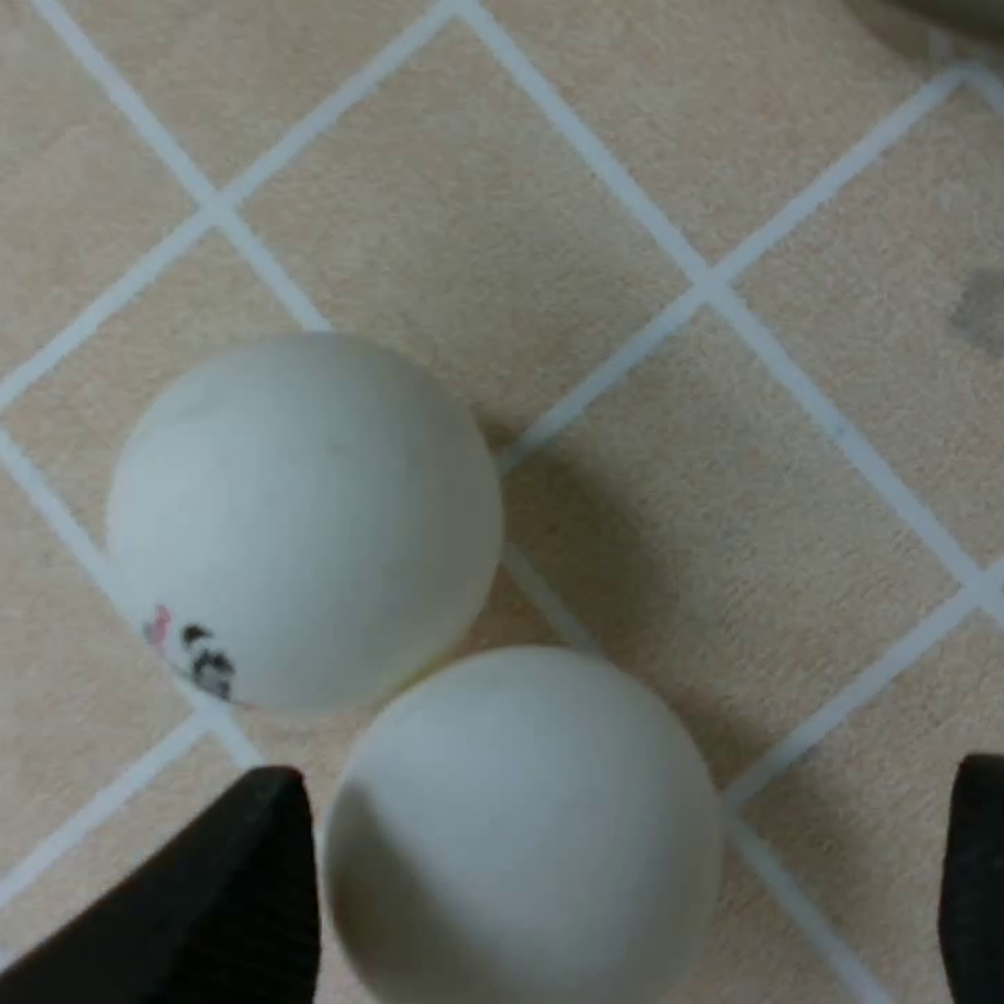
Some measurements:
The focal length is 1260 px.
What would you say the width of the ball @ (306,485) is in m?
approx. 0.037 m

